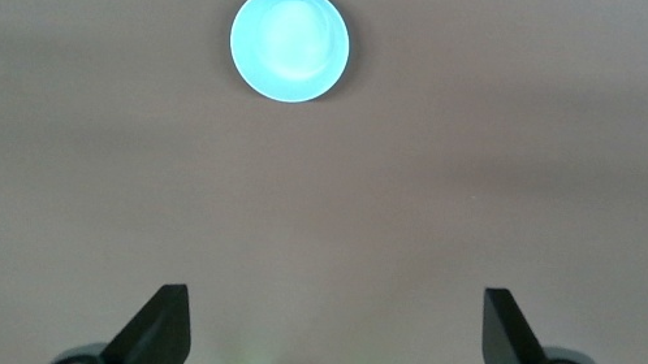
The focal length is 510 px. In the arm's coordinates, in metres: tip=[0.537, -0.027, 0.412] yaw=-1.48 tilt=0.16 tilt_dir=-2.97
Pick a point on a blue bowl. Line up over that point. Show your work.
Blue bowl: pixel (289, 43)
Going straight down, the gripper lands at: (355, 67)
Error right in the image ≈ -0.071 m
Error up in the image ≈ 0.028 m
Image right, in the arm's axes = (cos(yaw), sin(yaw)) = (cos(-1.48), sin(-1.48)) = (0.091, -0.996)
Image up, in the arm's axes = (-sin(yaw), cos(yaw)) = (0.996, 0.091)
Move = error right * image right + error up * image up = -0.071 * (0.091, -0.996) + 0.028 * (0.996, 0.091) = (0.021, 0.073) m
Goal = tip + move = (0.537, -0.027) + (0.021, 0.073) = (0.558, 0.046) m
Length of the move = sqrt(0.021^2 + 0.073^2) = 0.076 m
Lined up before moving (within 0.02 m)? 0.076 >= 0.02, so no
